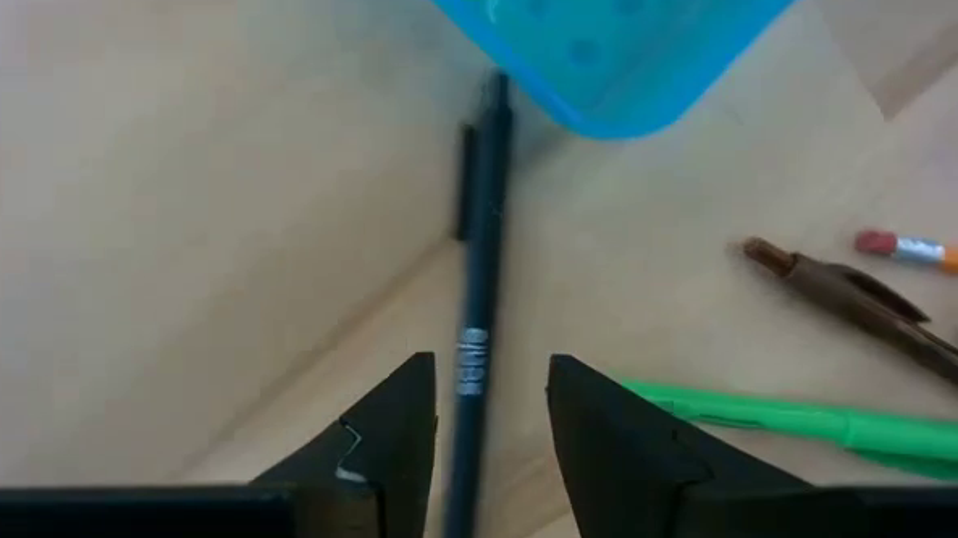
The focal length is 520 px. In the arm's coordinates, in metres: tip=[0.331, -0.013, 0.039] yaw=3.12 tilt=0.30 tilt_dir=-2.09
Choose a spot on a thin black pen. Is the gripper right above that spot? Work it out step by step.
Thin black pen: at (479, 296)
Where the gripper would land: (462, 339)
Offset right in the picture ≈ 0.005 m
Offset up in the picture ≈ 0.012 m
Picture right, in the arm's axes = (cos(yaw), sin(yaw)) = (cos(3.12), sin(3.12)) = (-1.000, 0.022)
Picture up, in the arm's axes = (-sin(yaw), cos(yaw)) = (-0.022, -1.000)
Move = offset right * picture right + offset up * picture up = 0.005 * (-1.000, 0.022) + 0.012 * (-0.022, -1.000) = (-0.005, -0.012) m
Goal = tip + move = (0.331, -0.013) + (-0.005, -0.012) = (0.326, -0.025) m
Length of the move = sqrt((-0.005)^2 + (-0.012)^2) = 0.013 m
Lined up (within 0.02 m)? 0.013 < 0.02, so yes
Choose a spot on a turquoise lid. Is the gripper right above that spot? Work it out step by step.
Turquoise lid: at (619, 47)
Where the gripper would land: (462, 339)
Offset right in the picture ≈ 0.043 m
Offset up in the picture ≈ 0.080 m
Picture right, in the arm's axes = (cos(yaw), sin(yaw)) = (cos(3.12), sin(3.12)) = (-1.000, 0.022)
Picture up, in the arm's axes = (-sin(yaw), cos(yaw)) = (-0.022, -1.000)
Move = offset right * picture right + offset up * picture up = 0.043 * (-1.000, 0.022) + 0.080 * (-0.022, -1.000) = (-0.045, -0.079) m
Goal = tip + move = (0.331, -0.013) + (-0.045, -0.079) = (0.286, -0.092) m
Length of the move = sqrt((-0.045)^2 + (-0.079)^2) = 0.091 m
Lined up (within 0.02 m)? 0.091 >= 0.02, so no
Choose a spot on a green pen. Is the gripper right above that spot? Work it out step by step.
Green pen: at (764, 424)
Where the gripper would land: (462, 339)
Offset right in the picture ≈ 0.089 m
Offset up in the picture ≈ -0.026 m
Picture right, in the arm's axes = (cos(yaw), sin(yaw)) = (cos(3.12), sin(3.12)) = (-1.000, 0.022)
Picture up, in the arm's axes = (-sin(yaw), cos(yaw)) = (-0.022, -1.000)
Move = offset right * picture right + offset up * picture up = 0.089 * (-1.000, 0.022) + (-0.026) * (-0.022, -1.000) = (-0.088, 0.028) m
Goal = tip + move = (0.331, -0.013) + (-0.088, 0.028) = (0.243, 0.015) m
Length of the move = sqrt((-0.088)^2 + 0.028^2) = 0.092 m
Lined up (within 0.02 m)? 0.092 >= 0.02, so no
